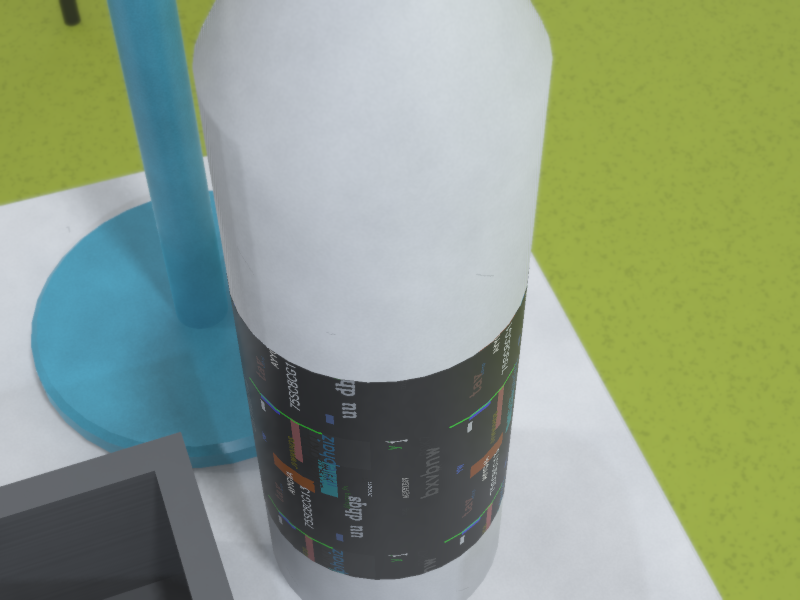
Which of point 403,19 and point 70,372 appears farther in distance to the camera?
point 70,372

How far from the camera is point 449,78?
0.934 feet

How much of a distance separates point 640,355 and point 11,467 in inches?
51.07

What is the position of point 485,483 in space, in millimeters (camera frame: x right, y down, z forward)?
(28, 60, 420)

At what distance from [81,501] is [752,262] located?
1.528 m

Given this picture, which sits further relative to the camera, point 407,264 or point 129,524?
point 129,524

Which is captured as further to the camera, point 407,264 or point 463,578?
point 463,578

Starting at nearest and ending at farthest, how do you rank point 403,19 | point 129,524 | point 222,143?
point 403,19 → point 222,143 → point 129,524

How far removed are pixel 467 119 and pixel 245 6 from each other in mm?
56

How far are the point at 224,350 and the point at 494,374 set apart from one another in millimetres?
188

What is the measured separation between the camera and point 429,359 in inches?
13.60

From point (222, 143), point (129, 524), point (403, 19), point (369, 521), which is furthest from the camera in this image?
point (129, 524)

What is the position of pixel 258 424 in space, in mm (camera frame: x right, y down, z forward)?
(-44, 39, 405)

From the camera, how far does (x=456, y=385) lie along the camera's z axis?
0.361 meters

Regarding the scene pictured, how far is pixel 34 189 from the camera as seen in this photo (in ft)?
6.299

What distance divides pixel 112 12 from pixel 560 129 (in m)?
1.624

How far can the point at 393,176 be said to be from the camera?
289 millimetres

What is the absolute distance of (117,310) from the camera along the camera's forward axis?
546 mm

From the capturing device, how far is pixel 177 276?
51.5 centimetres

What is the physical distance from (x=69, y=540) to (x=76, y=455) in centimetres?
8.4

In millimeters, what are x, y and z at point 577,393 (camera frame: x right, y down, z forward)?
(74, 39, 535)

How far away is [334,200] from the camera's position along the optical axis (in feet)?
0.969

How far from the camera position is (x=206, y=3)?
219.5 cm
